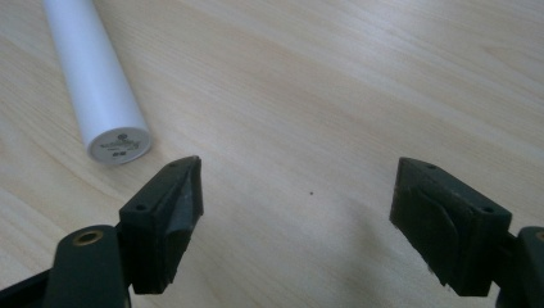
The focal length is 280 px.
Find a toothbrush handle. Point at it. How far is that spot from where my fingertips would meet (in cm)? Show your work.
Where the fingertips would meet: at (293, 170), depth ~ 11.2 cm
Toothbrush handle: at (96, 84), depth ~ 12.3 cm
Ahead = object depth - fingertip depth = 12.3 - 11.2 = 1.1 cm
Right of the fingertips ~ -8.7 cm
Down from the fingertips ~ -3.8 cm
Total distance = sqrt(ahead**2 + right**2 + down**2) = sqrt(1.1**2 + (-8.7)**2 + (-3.8)**2) = 9.6 cm
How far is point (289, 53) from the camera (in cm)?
15.7
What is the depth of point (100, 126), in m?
0.112
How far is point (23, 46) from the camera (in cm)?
16.3
